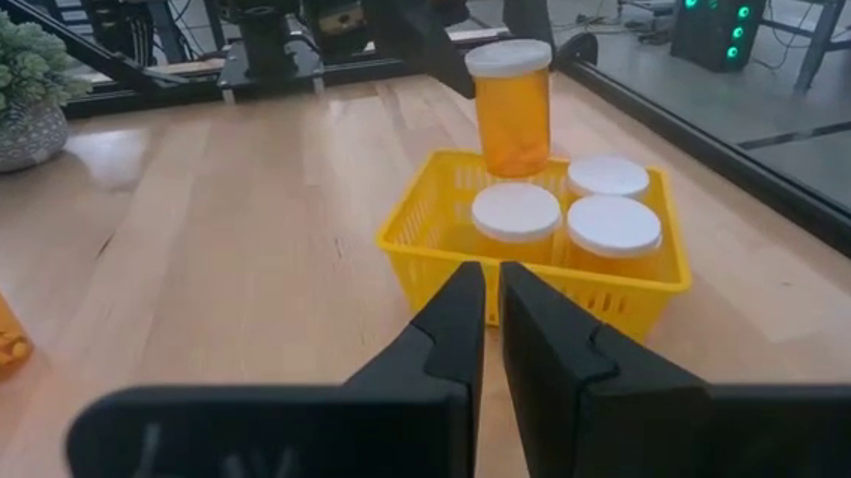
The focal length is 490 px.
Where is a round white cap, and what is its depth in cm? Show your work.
Location: (612, 224)
Edge pixels: (568, 227), (661, 227)
Size in the image = 661 - 568 = 93 px
Physical size ≈ 4.4 cm
Distance = focal length * physical size / size in the image = 490 * 4.4 / 93 = 23.2 cm
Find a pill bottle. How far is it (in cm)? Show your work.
Location: (508, 63)
Edge pixels: (507, 41), (507, 177)
Size in the image = 177 - 41 = 136 px
Physical size ≈ 7.4 cm
Distance = focal length * physical size / size in the image = 490 * 7.4 / 136 = 26.7 cm
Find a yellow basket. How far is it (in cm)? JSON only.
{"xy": [628, 307], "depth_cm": 23.0}
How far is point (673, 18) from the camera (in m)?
3.537
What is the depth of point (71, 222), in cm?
37.8
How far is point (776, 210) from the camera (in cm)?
35.7
